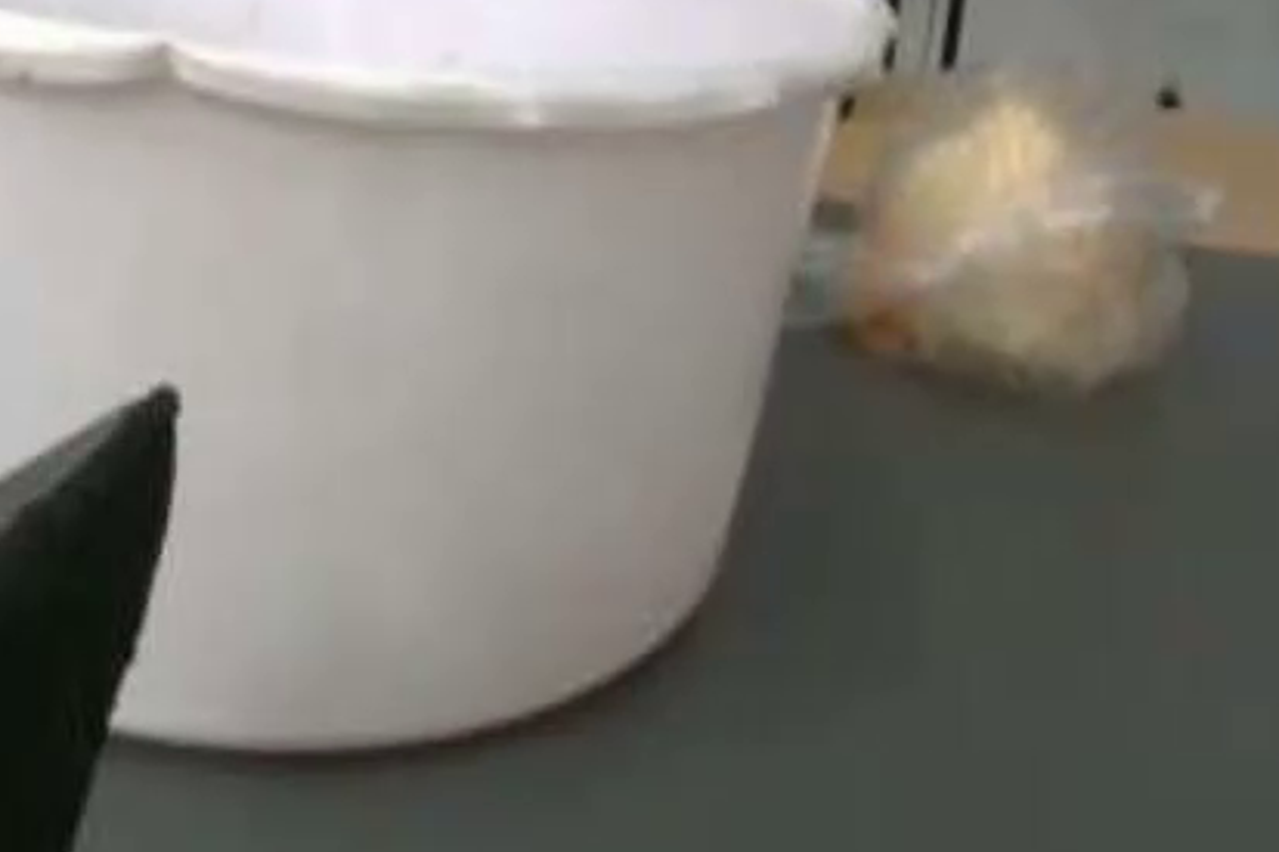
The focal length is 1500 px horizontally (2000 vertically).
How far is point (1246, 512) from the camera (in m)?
0.38
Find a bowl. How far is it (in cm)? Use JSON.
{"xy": [292, 295], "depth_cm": 20.8}
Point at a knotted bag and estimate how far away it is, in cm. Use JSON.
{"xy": [1001, 246], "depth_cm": 41.0}
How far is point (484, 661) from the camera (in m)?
0.25
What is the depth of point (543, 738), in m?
0.27
